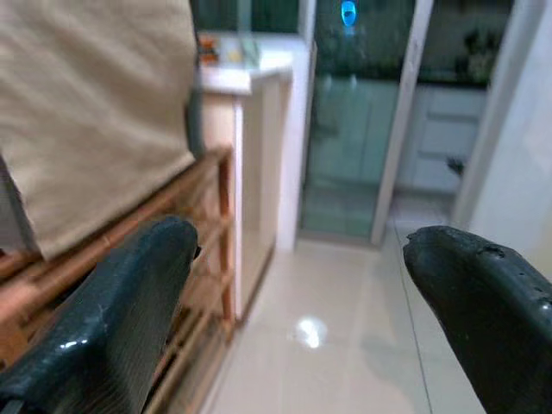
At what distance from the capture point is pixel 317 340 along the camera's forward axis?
1.035 metres

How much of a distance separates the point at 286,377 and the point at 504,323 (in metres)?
0.971

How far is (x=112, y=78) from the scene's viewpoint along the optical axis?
40.9cm

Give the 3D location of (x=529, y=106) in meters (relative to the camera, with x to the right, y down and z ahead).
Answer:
(0.775, -0.296, 1.055)

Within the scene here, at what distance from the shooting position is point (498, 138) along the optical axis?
1116 millimetres

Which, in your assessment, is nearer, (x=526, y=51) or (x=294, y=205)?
(x=526, y=51)

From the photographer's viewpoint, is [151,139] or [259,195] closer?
[151,139]

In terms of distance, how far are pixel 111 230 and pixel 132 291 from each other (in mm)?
424

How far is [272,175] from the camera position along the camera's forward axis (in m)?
1.164

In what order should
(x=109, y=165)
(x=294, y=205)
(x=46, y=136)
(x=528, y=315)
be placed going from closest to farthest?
1. (x=528, y=315)
2. (x=46, y=136)
3. (x=109, y=165)
4. (x=294, y=205)

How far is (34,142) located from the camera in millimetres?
327

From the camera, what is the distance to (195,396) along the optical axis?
2.813ft

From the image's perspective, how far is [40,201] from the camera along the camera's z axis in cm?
34.2

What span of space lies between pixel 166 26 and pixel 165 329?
0.501 m

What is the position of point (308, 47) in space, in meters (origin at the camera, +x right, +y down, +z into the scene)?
(0.106, -0.508, 1.126)

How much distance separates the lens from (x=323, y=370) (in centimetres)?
95.0

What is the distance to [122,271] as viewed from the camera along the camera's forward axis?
0.067 meters

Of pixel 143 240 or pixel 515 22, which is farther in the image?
pixel 515 22

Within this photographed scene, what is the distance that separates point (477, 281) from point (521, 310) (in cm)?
1.1

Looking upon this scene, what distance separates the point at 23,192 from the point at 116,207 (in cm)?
12.9

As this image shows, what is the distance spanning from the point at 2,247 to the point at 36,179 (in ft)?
0.290

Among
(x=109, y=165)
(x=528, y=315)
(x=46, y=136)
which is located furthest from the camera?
(x=109, y=165)

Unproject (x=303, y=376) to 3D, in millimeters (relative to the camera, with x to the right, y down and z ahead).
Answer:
(74, 466, 931)
